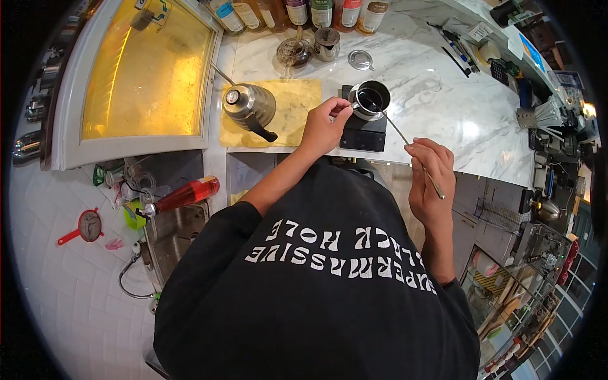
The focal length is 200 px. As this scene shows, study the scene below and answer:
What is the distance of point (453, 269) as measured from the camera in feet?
0.953

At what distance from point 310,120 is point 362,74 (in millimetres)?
287

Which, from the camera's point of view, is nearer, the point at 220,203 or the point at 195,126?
the point at 195,126

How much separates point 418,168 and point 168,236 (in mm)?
1015

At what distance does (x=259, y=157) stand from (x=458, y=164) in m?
0.773

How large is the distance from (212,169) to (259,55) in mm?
397

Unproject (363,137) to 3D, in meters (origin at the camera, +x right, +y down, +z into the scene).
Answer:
(0.153, -0.166, 0.511)

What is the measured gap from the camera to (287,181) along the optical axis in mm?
362

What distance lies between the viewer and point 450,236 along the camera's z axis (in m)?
0.273

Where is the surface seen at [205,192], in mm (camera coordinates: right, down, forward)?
(-312, -15, 530)

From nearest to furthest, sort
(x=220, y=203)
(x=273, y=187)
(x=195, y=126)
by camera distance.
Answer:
(x=273, y=187) → (x=195, y=126) → (x=220, y=203)

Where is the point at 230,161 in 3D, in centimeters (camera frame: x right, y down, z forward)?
(-25.5, -11.7, 59.4)

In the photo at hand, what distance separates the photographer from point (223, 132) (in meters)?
0.534

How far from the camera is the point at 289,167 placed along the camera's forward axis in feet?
1.173

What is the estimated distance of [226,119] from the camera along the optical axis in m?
0.529

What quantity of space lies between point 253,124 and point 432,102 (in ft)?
1.798

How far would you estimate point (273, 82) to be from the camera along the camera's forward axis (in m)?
0.494

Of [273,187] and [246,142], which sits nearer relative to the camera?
[273,187]

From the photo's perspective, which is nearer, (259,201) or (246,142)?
(259,201)

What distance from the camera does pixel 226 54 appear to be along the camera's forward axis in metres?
0.472

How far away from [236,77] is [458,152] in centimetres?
76.5

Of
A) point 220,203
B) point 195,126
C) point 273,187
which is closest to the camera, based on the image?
point 273,187

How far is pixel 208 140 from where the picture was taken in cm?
54.5
